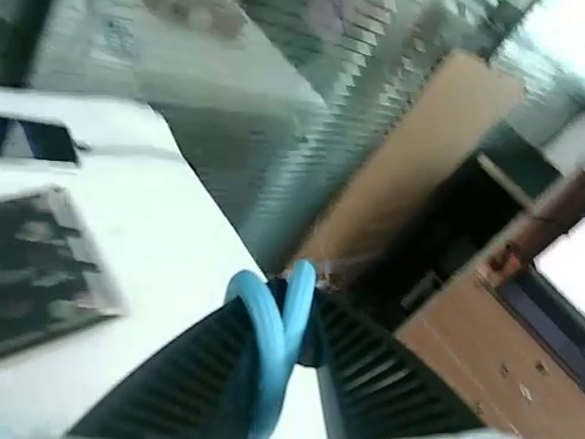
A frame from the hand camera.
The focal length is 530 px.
Is it the surface at (x=99, y=105) or the surface at (x=536, y=342) that's farther from the camera?
The surface at (x=536, y=342).

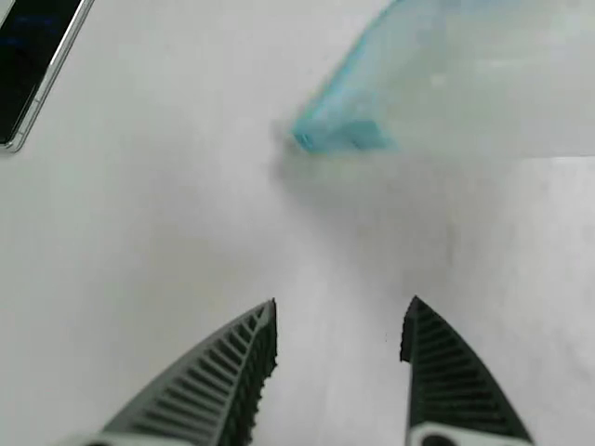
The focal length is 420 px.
Is it the surface at (x=240, y=156) or the surface at (x=24, y=54) that's farther from the camera?
The surface at (x=24, y=54).

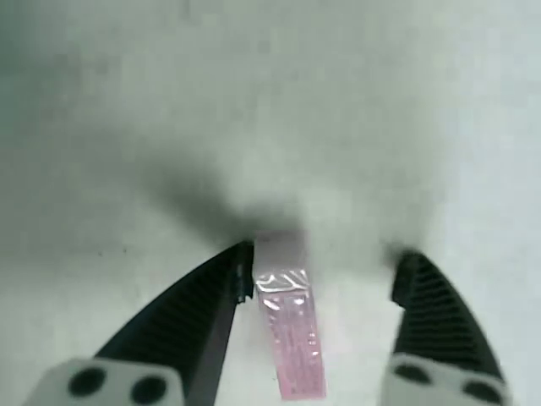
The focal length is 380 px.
Is it the surface at (x=230, y=31) or the surface at (x=357, y=365) that's farther from the camera?
The surface at (x=357, y=365).

